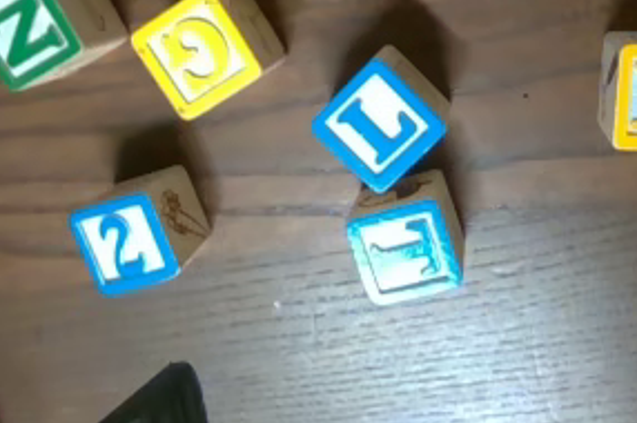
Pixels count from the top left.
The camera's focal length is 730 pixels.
<question>Is the yellow block at (208, 45) less than 8 centimetres wide?</question>
<answer>yes</answer>
<question>Measured from the camera's view, what's the offset of the blue block at (130, 254) from the yellow block at (208, 45) in left/right, up/down and forward/back? Round it.</question>
<answer>left by 3 centimetres, then down by 6 centimetres, then forward by 2 centimetres</answer>
